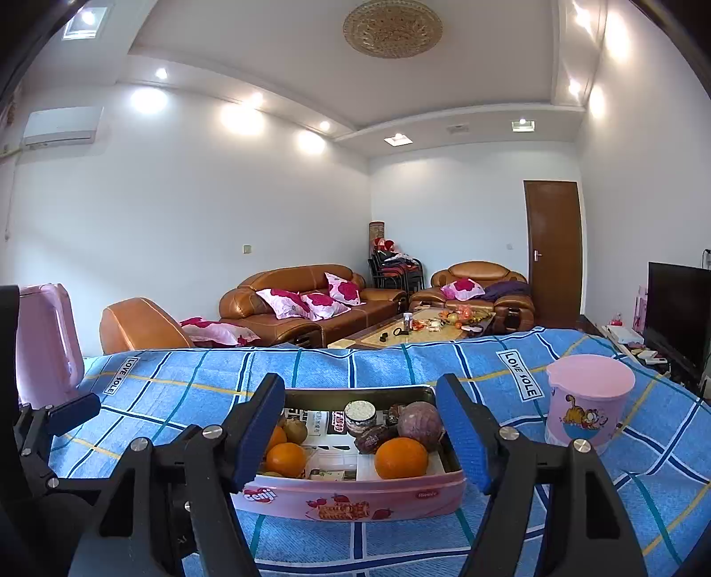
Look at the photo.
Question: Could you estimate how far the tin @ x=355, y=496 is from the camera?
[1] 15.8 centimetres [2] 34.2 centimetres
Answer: 1

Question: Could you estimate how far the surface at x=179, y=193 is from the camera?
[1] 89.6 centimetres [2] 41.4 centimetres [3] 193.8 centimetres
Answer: 3

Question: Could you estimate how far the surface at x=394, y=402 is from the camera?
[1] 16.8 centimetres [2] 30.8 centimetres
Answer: 2

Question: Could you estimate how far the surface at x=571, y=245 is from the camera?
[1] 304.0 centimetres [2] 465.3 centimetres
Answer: 1

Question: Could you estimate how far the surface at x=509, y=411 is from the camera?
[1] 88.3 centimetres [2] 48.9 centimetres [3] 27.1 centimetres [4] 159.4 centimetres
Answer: 3

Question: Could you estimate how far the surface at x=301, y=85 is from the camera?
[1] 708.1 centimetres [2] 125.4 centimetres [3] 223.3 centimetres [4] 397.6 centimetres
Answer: 3

